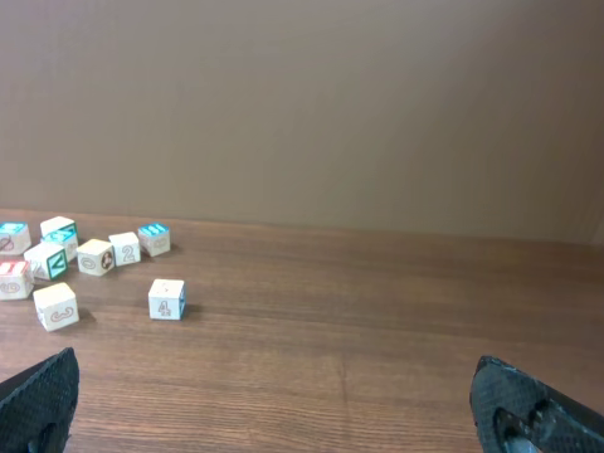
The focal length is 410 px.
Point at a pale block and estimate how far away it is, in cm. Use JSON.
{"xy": [123, 240], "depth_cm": 49.6}
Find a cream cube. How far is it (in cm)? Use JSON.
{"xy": [54, 300], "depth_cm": 38.0}
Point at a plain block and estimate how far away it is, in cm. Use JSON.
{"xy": [96, 253], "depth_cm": 46.6}
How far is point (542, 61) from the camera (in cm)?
54.3
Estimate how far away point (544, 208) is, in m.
0.631
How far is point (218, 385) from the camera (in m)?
0.337
